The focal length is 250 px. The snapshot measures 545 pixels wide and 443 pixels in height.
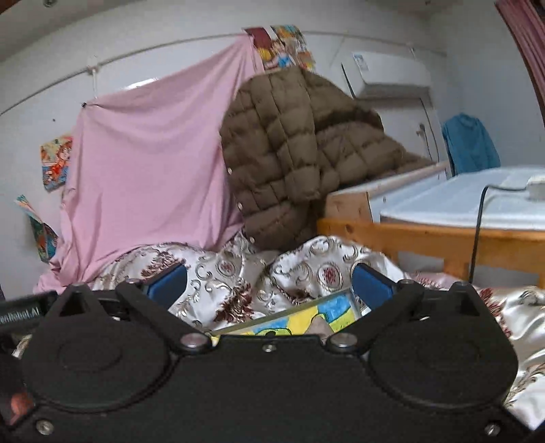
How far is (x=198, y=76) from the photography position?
1.226 m

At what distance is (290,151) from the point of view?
747 millimetres

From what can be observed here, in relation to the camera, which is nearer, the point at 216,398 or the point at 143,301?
the point at 216,398

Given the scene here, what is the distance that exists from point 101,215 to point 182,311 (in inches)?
30.95

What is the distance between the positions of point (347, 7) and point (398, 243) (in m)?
2.128

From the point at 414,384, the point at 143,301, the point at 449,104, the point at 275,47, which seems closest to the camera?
the point at 414,384

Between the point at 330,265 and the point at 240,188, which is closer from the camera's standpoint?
the point at 330,265

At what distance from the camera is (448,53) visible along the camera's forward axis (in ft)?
6.379

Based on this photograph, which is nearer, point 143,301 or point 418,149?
point 143,301

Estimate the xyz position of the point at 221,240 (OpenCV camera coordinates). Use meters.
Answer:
(-0.253, 0.152, 1.168)

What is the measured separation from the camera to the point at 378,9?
67.47 inches

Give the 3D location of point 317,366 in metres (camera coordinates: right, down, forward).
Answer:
(0.009, 0.035, 0.047)

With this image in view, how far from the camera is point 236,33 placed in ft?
4.319

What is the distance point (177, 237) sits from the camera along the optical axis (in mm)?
1134

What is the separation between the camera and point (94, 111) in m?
1.029

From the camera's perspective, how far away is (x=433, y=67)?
6.244 feet

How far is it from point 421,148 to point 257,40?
1.461 metres

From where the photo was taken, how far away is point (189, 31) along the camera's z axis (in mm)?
1235

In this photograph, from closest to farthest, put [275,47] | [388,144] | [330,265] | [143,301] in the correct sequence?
[143,301], [330,265], [388,144], [275,47]

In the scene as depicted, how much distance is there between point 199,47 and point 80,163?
94.1 centimetres

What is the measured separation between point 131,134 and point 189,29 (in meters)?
0.781

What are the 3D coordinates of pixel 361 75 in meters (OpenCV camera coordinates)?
(0.548, -0.853, 1.408)

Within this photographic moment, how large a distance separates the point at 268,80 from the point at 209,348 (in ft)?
2.957
